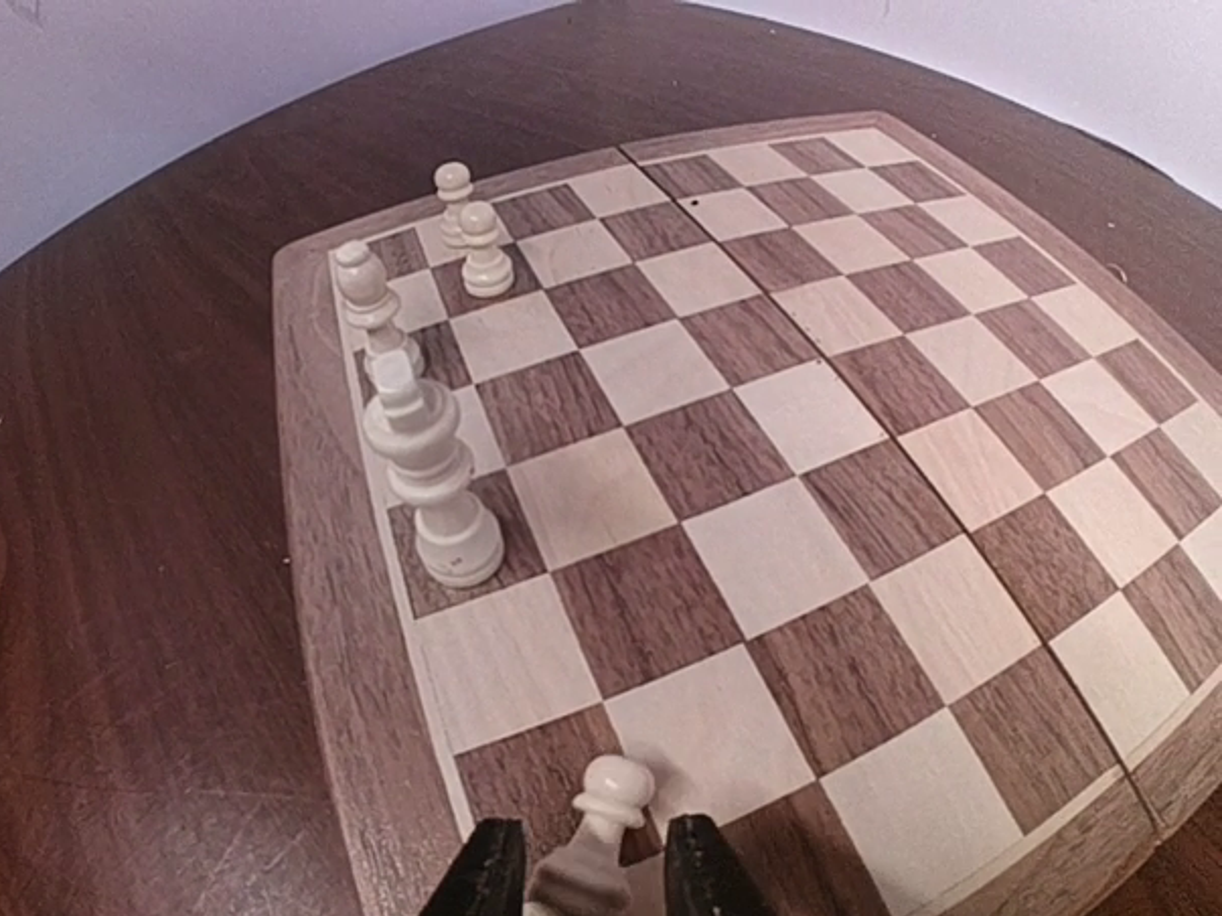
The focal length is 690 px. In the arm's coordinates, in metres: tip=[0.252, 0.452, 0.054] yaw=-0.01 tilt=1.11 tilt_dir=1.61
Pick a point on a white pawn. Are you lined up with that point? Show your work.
White pawn: pixel (611, 811)
Going straight down, the gripper lands at: (600, 857)
Gap right in the image ≈ 0.002 m
Gap up in the image ≈ 0.008 m
Image right, in the arm's axes = (cos(yaw), sin(yaw)) = (cos(-0.01), sin(-0.01)) = (1.000, -0.010)
Image up, in the arm's axes = (-sin(yaw), cos(yaw)) = (0.010, 1.000)
Move = gap right · image right + gap up · image up = 0.002 · (1.000, -0.010) + 0.008 · (0.010, 1.000) = (0.002, 0.008) m
Goal = tip + move = (0.252, 0.452) + (0.002, 0.008) = (0.254, 0.460) m
Length of the move = √(0.002² + 0.008²) = 0.008 m
Lined up (within 0.02 m)? 0.008 < 0.02, so yes
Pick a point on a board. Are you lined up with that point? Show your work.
Board: pixel (327, 608)
Going straight down, the gripper lands at: (600, 857)
Gap right in the image ≈ -0.059 m
Gap up in the image ≈ 0.051 m
Image right, in the arm's axes = (cos(yaw), sin(yaw)) = (cos(-0.01), sin(-0.01)) = (1.000, -0.010)
Image up, in the arm's axes = (-sin(yaw), cos(yaw)) = (0.010, 1.000)
Move = gap right · image right + gap up · image up = -0.059 · (1.000, -0.010) + 0.051 · (0.010, 1.000) = (-0.058, 0.052) m
Goal = tip + move = (0.252, 0.452) + (-0.058, 0.052) = (0.194, 0.504) m
Length of the move = √((-0.058)² + 0.052²) = 0.078 m
Lined up (within 0.02 m)? 0.078 ≥ 0.02, so no
